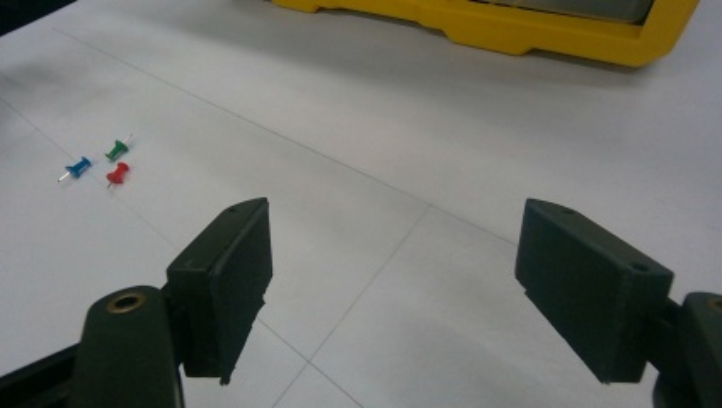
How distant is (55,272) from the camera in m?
0.20

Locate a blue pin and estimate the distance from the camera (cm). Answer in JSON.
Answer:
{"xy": [79, 167], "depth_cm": 24.8}

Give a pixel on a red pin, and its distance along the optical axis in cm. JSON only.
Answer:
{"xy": [118, 174], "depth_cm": 23.9}

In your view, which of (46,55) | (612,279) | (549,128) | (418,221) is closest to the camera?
(612,279)

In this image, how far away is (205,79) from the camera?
30.5cm

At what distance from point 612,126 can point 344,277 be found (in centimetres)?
17.0

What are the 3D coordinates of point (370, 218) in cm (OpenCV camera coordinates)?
(0.5, 0.8, 19.6)

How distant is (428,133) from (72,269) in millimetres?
218

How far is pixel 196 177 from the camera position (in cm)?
23.5

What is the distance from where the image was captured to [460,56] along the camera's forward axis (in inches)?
10.47

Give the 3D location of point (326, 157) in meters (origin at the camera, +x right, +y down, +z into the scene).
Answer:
(-0.021, -0.029, 0.228)

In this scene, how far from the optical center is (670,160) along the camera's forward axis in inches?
7.35

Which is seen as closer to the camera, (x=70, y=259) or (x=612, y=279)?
(x=612, y=279)

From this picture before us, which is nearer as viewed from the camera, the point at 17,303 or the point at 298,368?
the point at 298,368

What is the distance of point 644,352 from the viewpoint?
6.8 cm

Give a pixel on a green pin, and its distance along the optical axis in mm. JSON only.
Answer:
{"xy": [114, 150], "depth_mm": 253}

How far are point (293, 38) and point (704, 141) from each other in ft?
0.96

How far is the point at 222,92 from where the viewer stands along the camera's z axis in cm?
28.9

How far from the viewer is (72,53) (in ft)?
1.22

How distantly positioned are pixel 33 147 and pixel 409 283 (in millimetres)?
304
